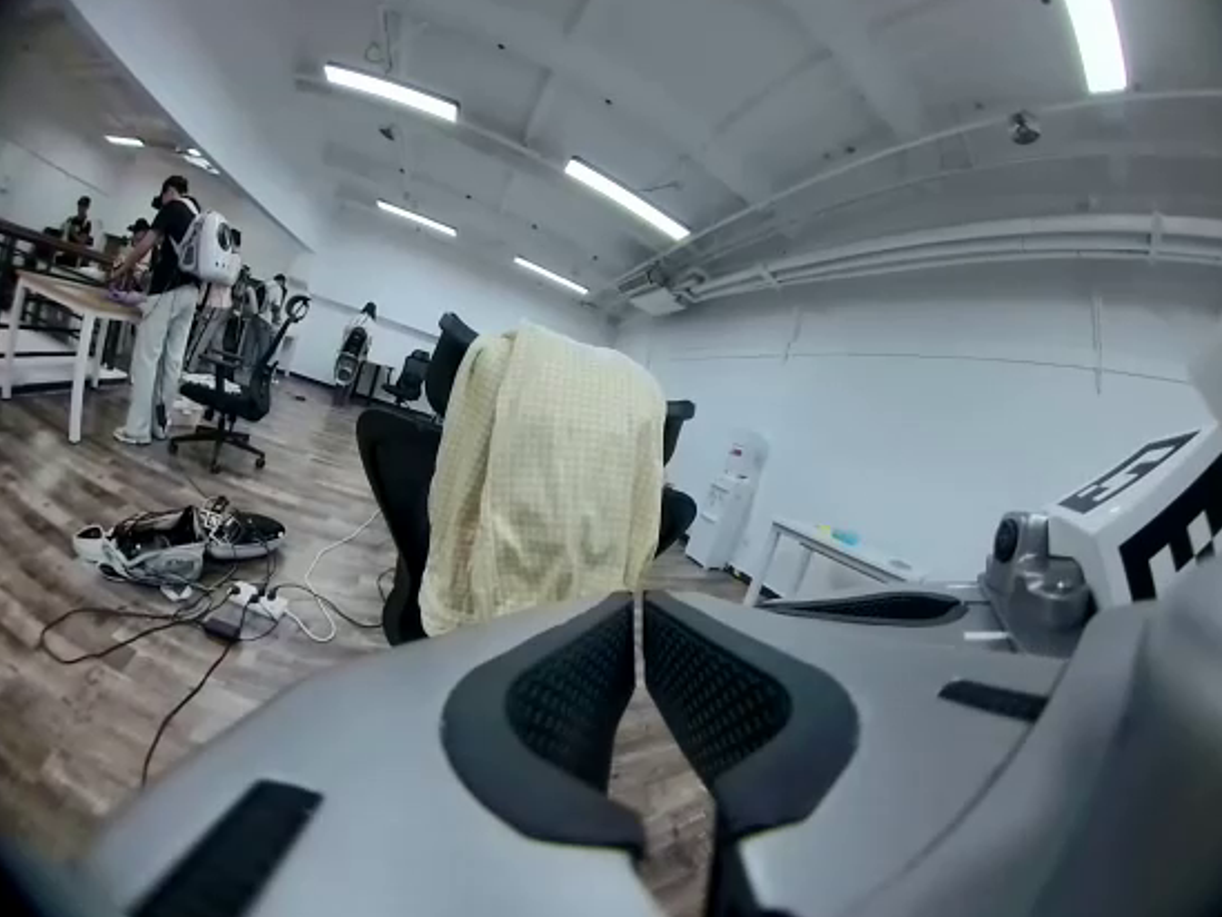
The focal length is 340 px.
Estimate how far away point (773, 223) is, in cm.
294.1
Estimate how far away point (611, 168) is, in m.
3.094
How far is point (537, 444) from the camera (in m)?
0.224
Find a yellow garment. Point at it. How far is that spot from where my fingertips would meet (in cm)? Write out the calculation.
Where the fingertips would meet: pixel (655, 583), depth ≈ 11.0 cm
Yellow garment: pixel (548, 481), depth ≈ 22.1 cm
Ahead = object depth - fingertip depth = 22.1 - 11.0 = 11.1 cm
Right of the fingertips ≈ -6.4 cm
Down from the fingertips ≈ -1.8 cm
Distance = √(ahead² + right² + down²) = √(11.1² + (-6.4)² + (-1.8)²) = 12.9 cm
